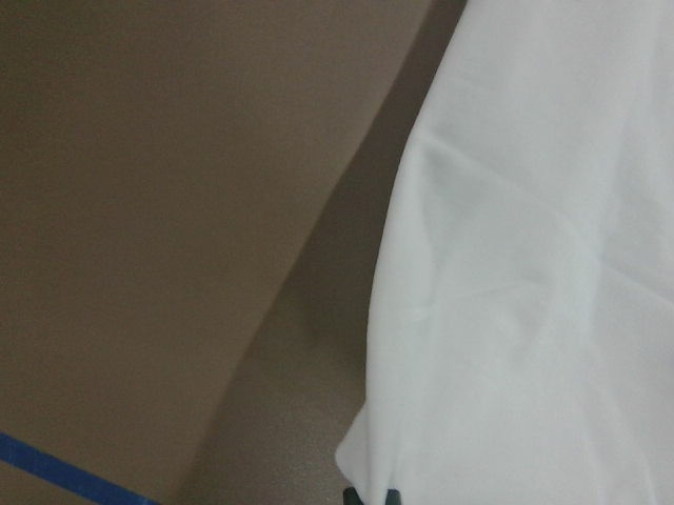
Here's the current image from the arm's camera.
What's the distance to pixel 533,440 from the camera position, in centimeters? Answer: 21.3 centimeters, roughly.
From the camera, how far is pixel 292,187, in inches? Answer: I'd estimate 7.5 inches.
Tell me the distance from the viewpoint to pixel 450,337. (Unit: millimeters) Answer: It's 204 millimeters away.
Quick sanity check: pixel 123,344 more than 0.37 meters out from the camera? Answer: No.
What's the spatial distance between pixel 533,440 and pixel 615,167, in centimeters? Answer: 12.4 centimeters
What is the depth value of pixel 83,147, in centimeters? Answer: That's 17.9 centimeters.
